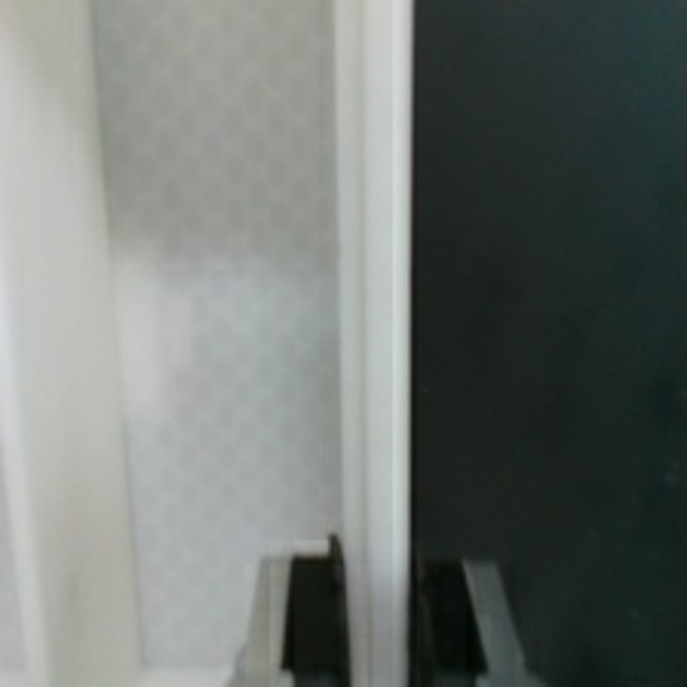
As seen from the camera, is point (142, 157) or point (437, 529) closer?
point (142, 157)

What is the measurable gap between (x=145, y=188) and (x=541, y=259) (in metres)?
0.113

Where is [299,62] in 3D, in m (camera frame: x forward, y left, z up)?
(0.123, 0.012, 0.039)

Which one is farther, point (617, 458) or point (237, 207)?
point (617, 458)

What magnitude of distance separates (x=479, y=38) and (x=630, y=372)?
7.5 cm

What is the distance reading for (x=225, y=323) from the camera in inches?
5.11

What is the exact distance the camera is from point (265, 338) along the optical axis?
0.130 metres

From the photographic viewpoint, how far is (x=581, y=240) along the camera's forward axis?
0.146 meters

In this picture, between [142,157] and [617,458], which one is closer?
[142,157]

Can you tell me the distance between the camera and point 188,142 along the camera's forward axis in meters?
0.125

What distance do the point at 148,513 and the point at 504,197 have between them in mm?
114

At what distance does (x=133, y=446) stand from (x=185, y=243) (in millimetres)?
35

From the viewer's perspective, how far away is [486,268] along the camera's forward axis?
0.146 metres

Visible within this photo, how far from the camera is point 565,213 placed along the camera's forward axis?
0.476ft

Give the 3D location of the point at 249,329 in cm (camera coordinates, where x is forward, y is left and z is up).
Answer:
(13.0, 2.6, 0.1)

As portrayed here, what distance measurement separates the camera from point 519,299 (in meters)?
0.147

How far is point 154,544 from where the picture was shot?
136 millimetres

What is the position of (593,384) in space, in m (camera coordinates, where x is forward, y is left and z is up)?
(0.151, -0.076, -0.008)

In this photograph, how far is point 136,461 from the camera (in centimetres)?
13.4

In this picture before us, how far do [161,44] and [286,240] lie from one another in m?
0.041

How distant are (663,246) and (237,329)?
12.7 centimetres
